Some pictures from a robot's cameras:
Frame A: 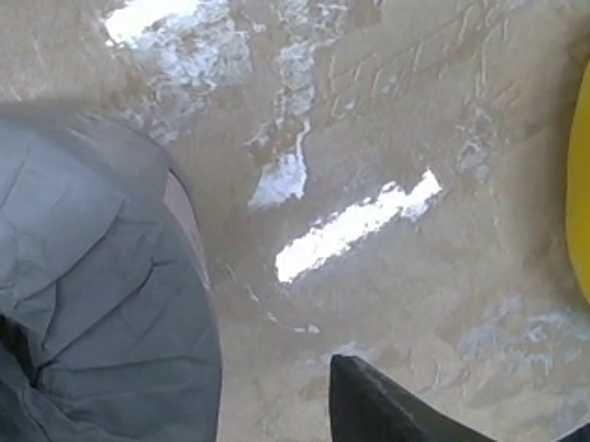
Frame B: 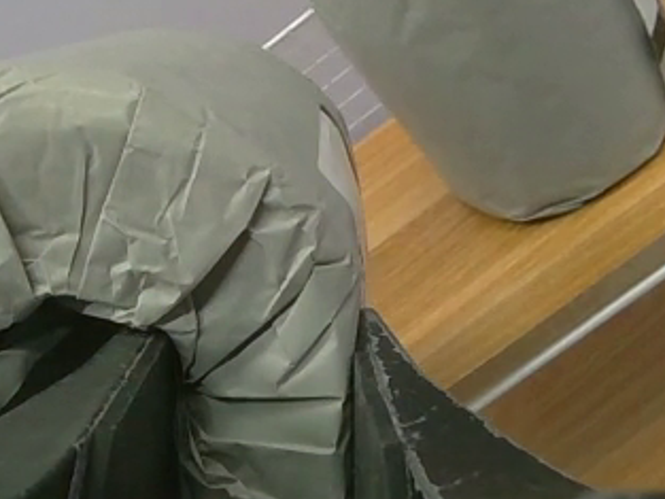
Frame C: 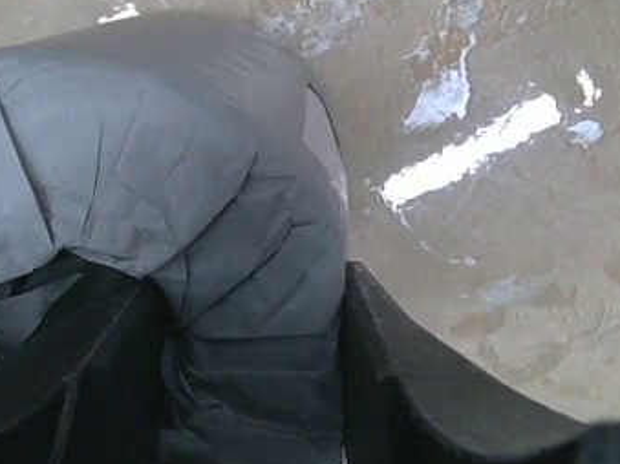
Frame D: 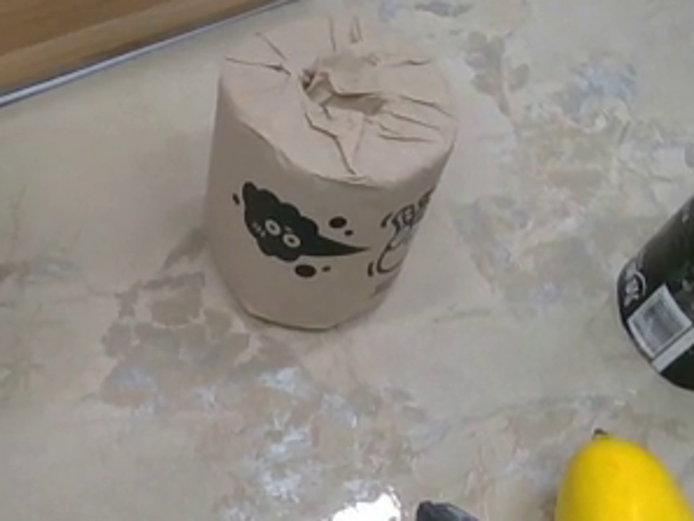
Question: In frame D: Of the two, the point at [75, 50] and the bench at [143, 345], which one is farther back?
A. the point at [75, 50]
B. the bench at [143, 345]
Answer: A.

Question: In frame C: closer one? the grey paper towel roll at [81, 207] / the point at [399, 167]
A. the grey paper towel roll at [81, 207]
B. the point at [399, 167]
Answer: A.

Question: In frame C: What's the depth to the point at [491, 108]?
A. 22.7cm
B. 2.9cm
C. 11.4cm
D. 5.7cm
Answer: A.

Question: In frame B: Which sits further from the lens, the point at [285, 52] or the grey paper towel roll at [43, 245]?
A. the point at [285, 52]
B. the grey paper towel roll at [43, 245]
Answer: A.

